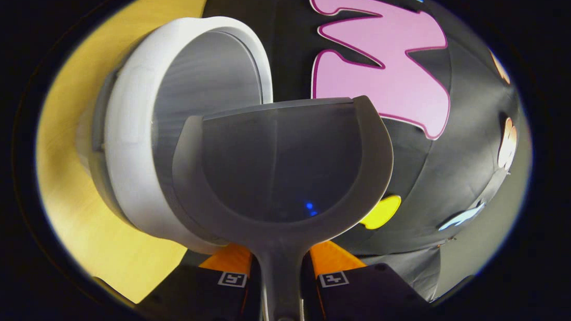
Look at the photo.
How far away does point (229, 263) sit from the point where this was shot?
8.1 centimeters.
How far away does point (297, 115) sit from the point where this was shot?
15.5 centimeters.
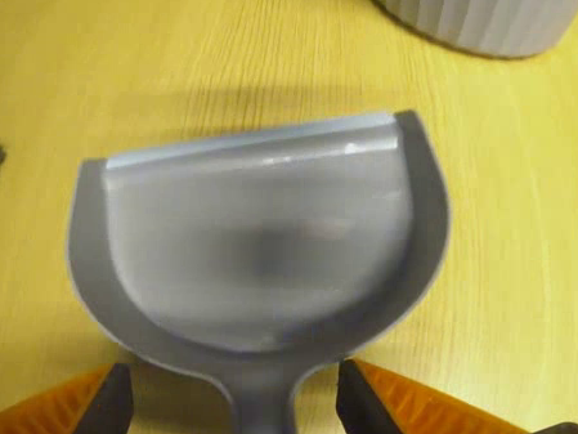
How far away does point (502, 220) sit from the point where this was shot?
21.7 centimeters.
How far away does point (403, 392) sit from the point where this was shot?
12.1 centimeters.
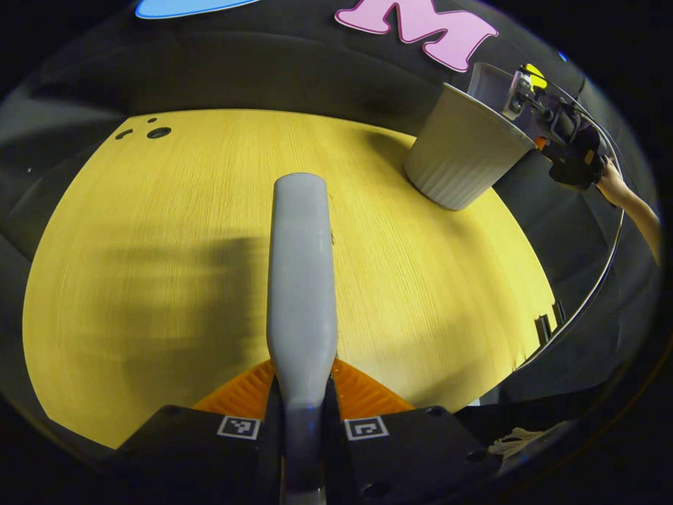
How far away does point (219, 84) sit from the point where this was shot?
33.8 centimeters.
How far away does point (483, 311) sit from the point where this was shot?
32.4 centimeters.
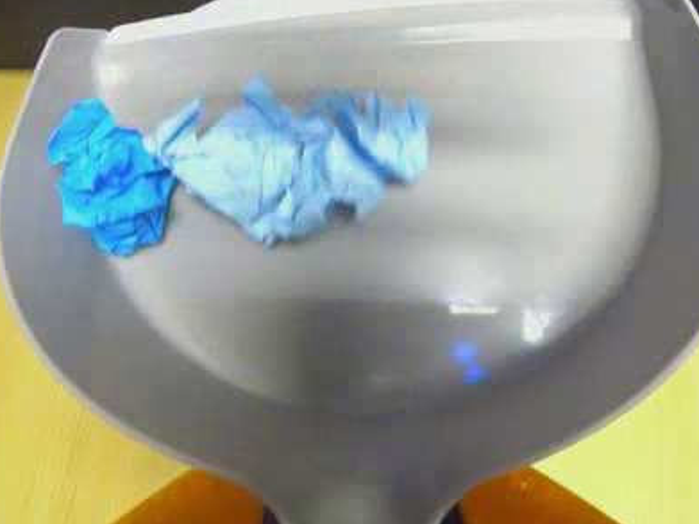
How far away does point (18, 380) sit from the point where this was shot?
32.7 centimeters.
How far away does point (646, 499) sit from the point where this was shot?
30.4 centimeters.
